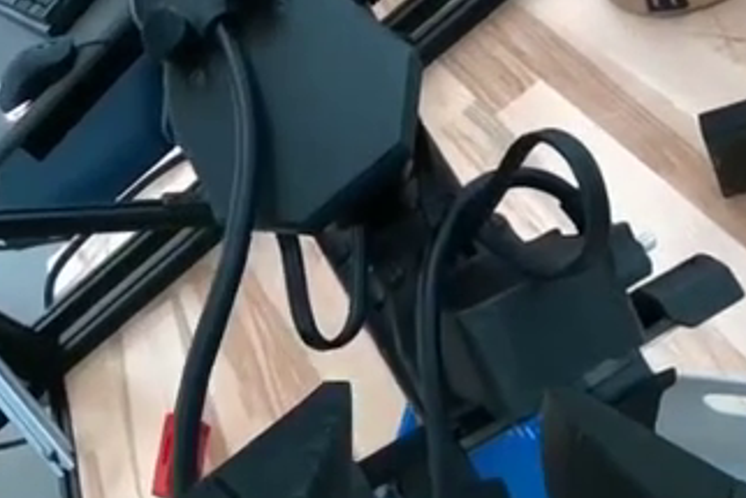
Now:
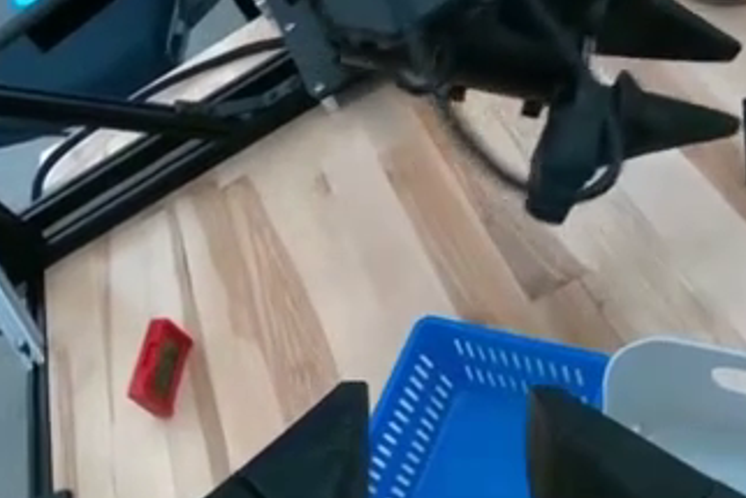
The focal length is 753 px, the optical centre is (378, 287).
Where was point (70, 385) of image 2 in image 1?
[101, 487]
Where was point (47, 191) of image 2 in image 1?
[58, 297]
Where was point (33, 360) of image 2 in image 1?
[63, 467]
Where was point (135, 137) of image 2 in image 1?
[130, 235]
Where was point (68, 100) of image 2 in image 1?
[59, 213]
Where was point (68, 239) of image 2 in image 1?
[83, 341]
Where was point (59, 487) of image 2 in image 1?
out of view
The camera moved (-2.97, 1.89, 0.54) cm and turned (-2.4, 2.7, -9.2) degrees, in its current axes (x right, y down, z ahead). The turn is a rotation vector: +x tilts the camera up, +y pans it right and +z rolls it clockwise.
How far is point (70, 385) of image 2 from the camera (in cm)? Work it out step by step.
Match in image 1: (101, 487)
Lens distortion: small
Without the rotation = (101, 487) rotated by (2.4, -2.7, 9.2) degrees = (36, 407)
Parallax in x = 36 - 70 = -34 px
Pixels from centre = 36 - 378 = -342 px
Depth = (focal length · move right - pixels from centre · move ahead) / parallax = (753 · (-2.97) - (-342) · 0.54) / (-34) = (-2236.41 - (-184.68)) / (-34) = -2051.73 / (-34) = 60.3 cm
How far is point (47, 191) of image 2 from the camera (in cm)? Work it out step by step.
Match in image 1: (58, 297)
Lens distortion: small
Without the rotation = (58, 297) rotated by (2.4, -2.7, 9.2) degrees = (20, 210)
Parallax in x = 20 - 47 = -27 px
Pixels from centre = 20 - 378 = -358 px
Depth = (focal length · move right - pixels from centre · move ahead) / parallax = (753 · (-2.97) - (-358) · 0.54) / (-27) = (-2236.41 - (-193.32)) / (-27) = -2043.09 / (-27) = 75.7 cm
